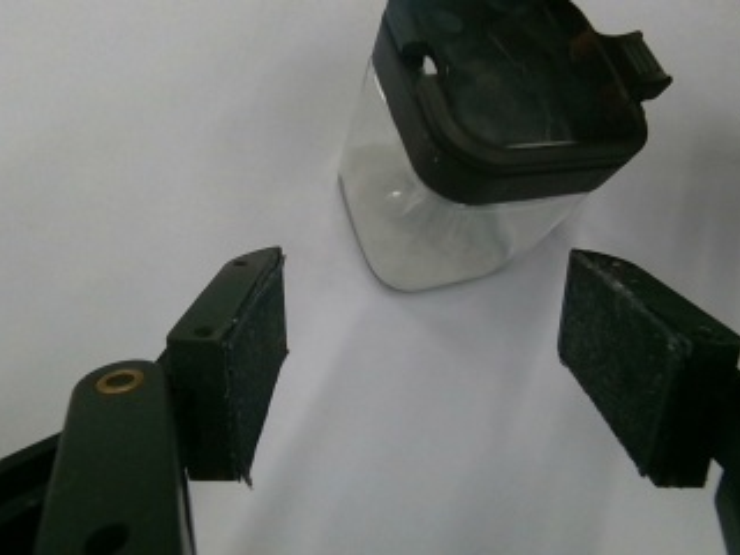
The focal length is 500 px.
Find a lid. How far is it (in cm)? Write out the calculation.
Location: (516, 89)
Edges: (389, 101), (639, 101)
Span in pixels = 639 - 389 = 250 px
Actual span ≈ 7.6 cm
Distance from the camera = focal length × actual span / span in pixels = 500 × 7.6 / 250 = 15.2 cm
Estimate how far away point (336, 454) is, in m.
0.175
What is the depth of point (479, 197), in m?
0.140
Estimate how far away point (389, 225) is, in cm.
19.7
